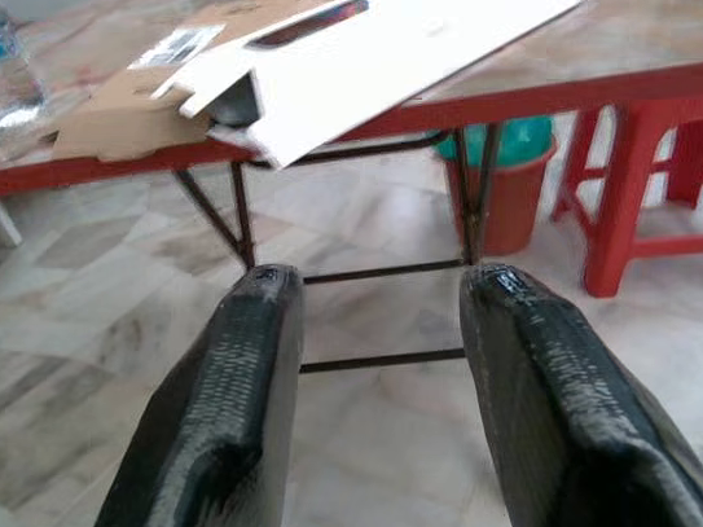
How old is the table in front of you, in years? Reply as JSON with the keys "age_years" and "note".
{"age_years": null, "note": "I can't tell the table's age from a photo."}
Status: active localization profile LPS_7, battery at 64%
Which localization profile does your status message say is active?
LPS_7
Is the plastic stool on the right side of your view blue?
No, the stool is red.
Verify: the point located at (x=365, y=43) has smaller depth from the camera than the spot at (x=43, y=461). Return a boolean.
True
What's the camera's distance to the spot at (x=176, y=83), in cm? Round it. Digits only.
28
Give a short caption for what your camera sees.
Gripper facing a cluttered table
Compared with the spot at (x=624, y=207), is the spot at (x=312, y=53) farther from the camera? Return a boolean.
False
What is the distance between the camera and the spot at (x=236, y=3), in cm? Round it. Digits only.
50
